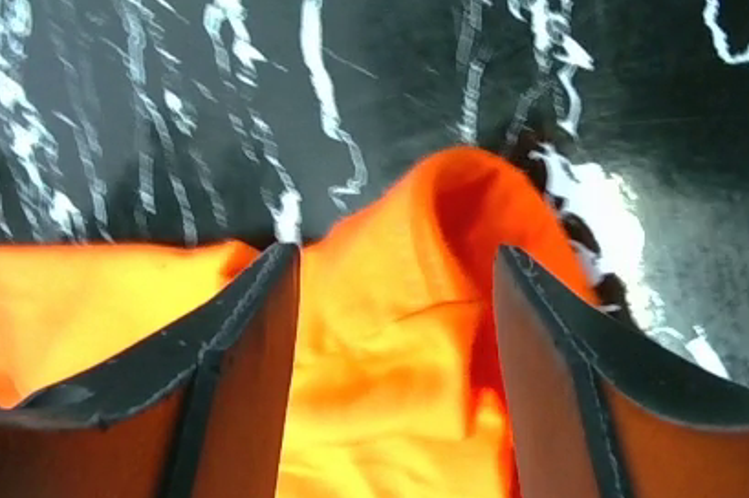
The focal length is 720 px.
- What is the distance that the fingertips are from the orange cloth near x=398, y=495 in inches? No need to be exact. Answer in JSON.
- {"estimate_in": 5}
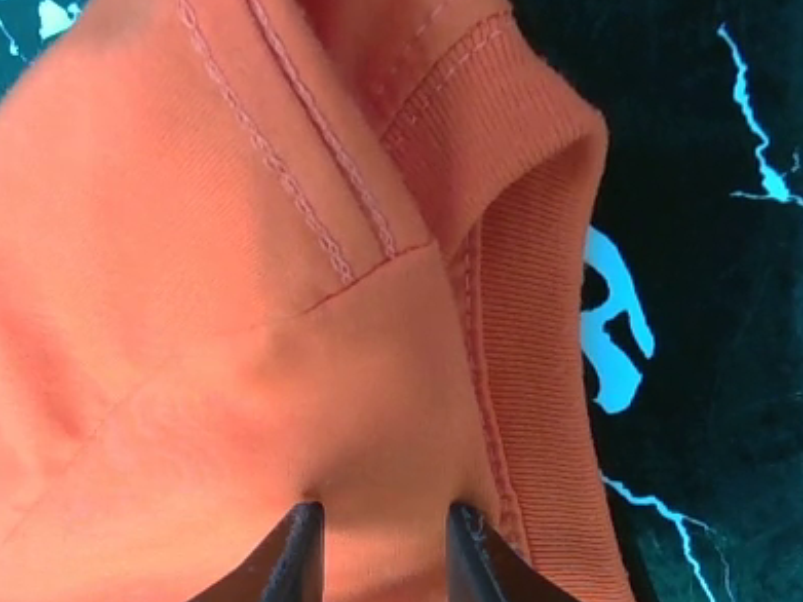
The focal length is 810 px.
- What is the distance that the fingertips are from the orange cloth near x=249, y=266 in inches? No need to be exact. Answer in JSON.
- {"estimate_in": 2}
